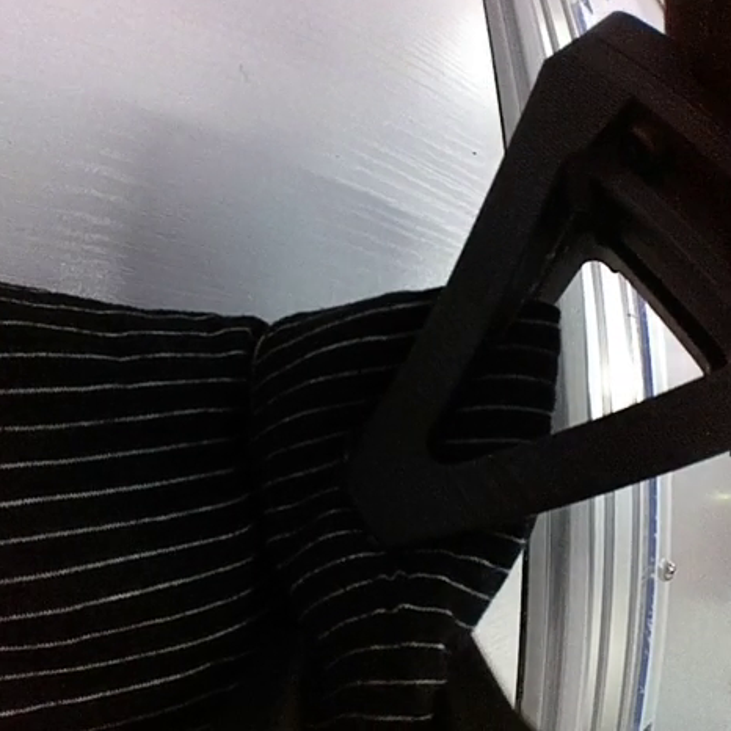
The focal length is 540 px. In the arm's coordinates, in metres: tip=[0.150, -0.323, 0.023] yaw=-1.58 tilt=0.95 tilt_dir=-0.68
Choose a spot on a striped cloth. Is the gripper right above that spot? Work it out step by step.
Striped cloth: at (88, 538)
Going straight down, the gripper lands at: (339, 612)
Offset right in the image ≈ -0.049 m
Offset up in the image ≈ 0.017 m
Image right, in the arm's axes = (cos(yaw), sin(yaw)) = (cos(-1.58), sin(-1.58)) = (-0.009, -1.000)
Image up, in the arm's axes = (-sin(yaw), cos(yaw)) = (1.000, -0.009)
Move = offset right × image right + offset up × image up = -0.049 × (-0.009, -1.000) + 0.017 × (1.000, -0.009) = (0.017, 0.049) m
New position = tip + move = (0.150, -0.323) + (0.017, 0.049) = (0.167, -0.274) m
Distance to move = √(0.017² + 0.049²) = 0.052 m
Lined up (within 0.02 m)? 0.052 ≥ 0.02, so no
